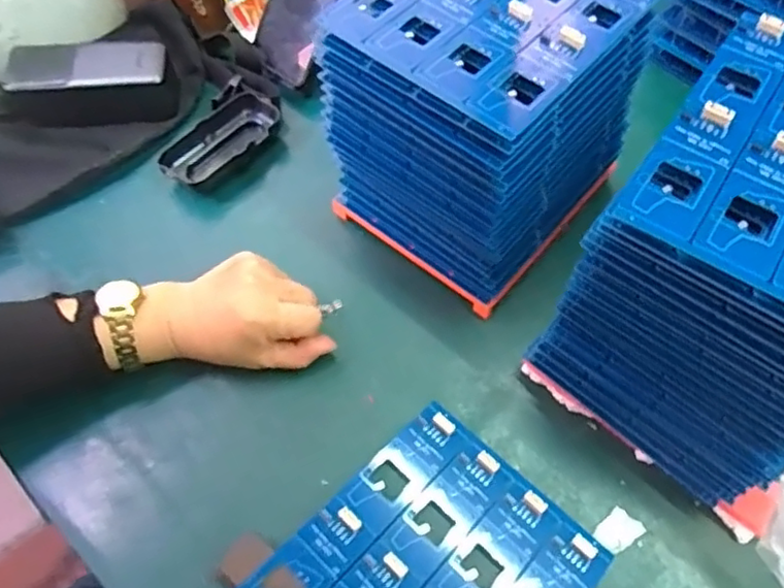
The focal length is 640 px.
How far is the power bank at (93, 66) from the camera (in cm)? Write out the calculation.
Edge pixels: (3, 70), (166, 60)
True span: about 14.3 cm
Span in the image = sqrt((166 - 3)^2 + (70 - 60)^2) = 163 px
Distance from the camera = focal length * true span / span in the image = 640 * 14.3 / 163 = 56.1 cm
